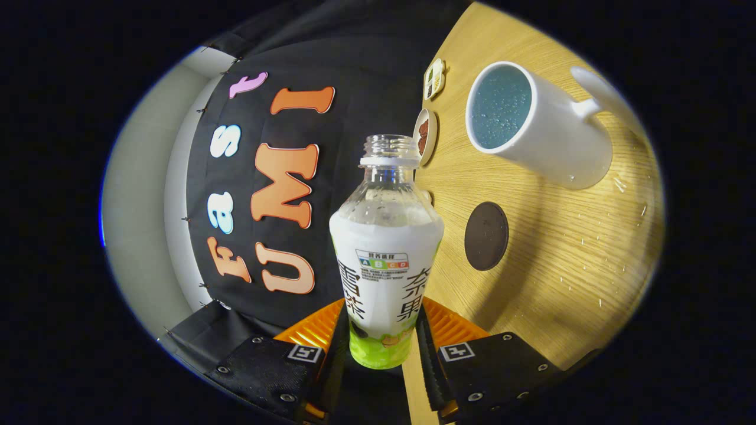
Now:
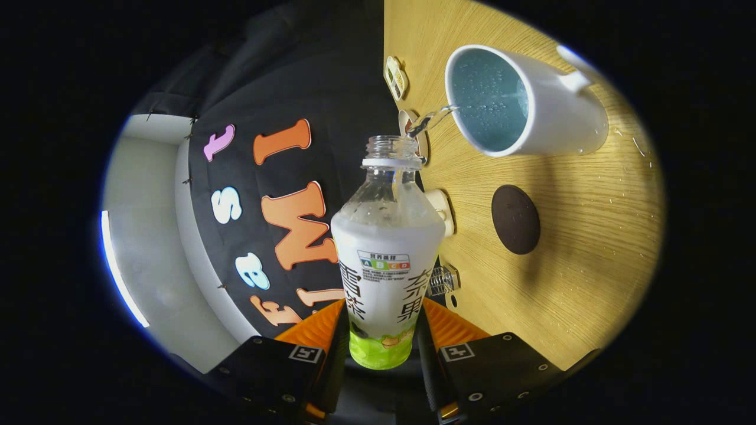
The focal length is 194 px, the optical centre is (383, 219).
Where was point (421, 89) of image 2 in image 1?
[452, 96]
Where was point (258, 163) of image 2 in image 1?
[272, 112]
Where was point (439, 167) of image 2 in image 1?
[435, 171]
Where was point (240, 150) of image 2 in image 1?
[261, 96]
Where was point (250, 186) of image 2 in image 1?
[255, 130]
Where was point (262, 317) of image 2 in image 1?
[212, 263]
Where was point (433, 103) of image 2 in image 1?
[456, 111]
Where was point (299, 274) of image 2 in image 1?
[265, 227]
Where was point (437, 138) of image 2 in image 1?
[445, 144]
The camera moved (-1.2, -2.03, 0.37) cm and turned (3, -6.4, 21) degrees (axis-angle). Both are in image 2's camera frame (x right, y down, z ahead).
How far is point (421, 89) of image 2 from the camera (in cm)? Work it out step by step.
In image 1: (452, 96)
Lens distortion: too large to triangulate
Depth by eye ≈ 35.6 cm
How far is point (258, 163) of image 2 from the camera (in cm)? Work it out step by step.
In image 1: (272, 112)
Lens distortion: too large to triangulate
Depth by eye ≈ 65.5 cm
